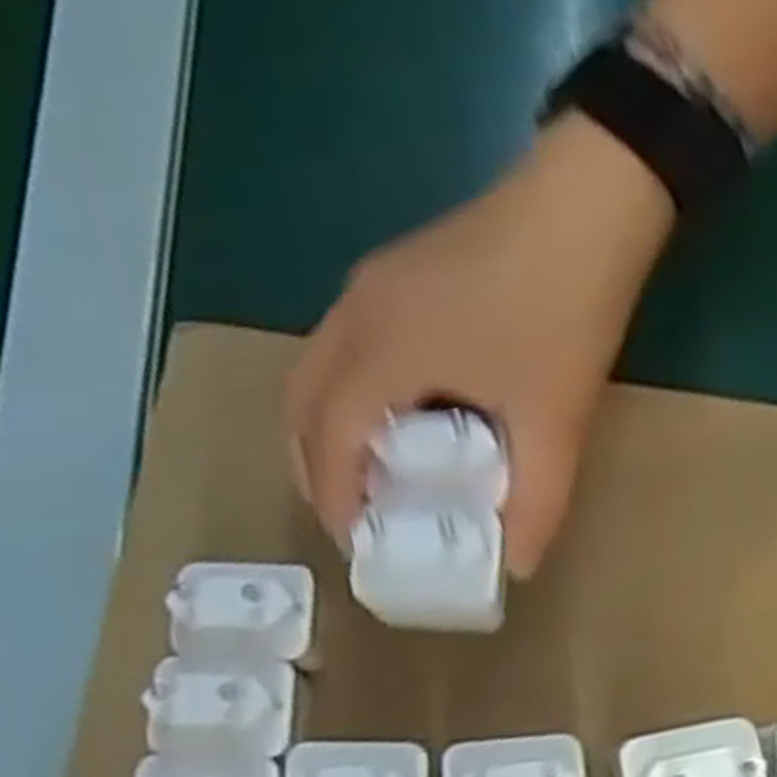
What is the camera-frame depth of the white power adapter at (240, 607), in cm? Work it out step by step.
Edges: (165, 607), (314, 614)
Real size across the view ≈ 4.2 cm
Apparent size = √((314 - 165)² + (614 - 607)²) = 149 px
Focal length ≈ 1270 px
Distance from the camera = focal length × real size / apparent size = 1270 × 4.2 / 149 = 35.8 cm
